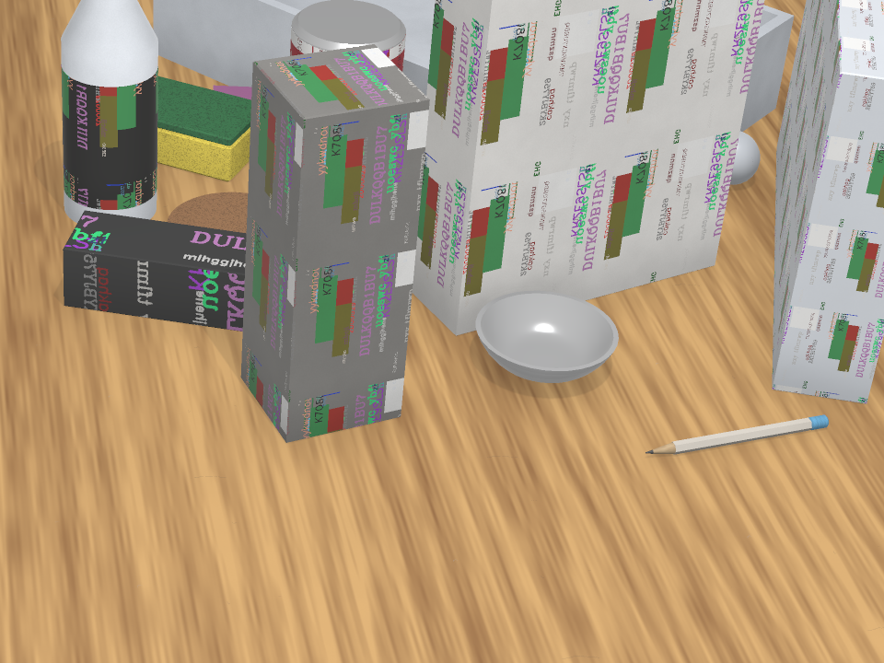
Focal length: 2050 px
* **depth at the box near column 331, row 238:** 1.06 m.
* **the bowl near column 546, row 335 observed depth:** 1.23 m.
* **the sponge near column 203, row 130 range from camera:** 1.34 m.
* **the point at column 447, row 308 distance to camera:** 1.23 m.
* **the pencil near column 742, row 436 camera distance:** 1.16 m.
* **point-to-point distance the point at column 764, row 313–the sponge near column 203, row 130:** 0.38 m.
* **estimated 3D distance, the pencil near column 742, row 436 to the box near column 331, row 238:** 0.27 m.
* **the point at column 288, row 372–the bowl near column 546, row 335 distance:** 0.19 m.
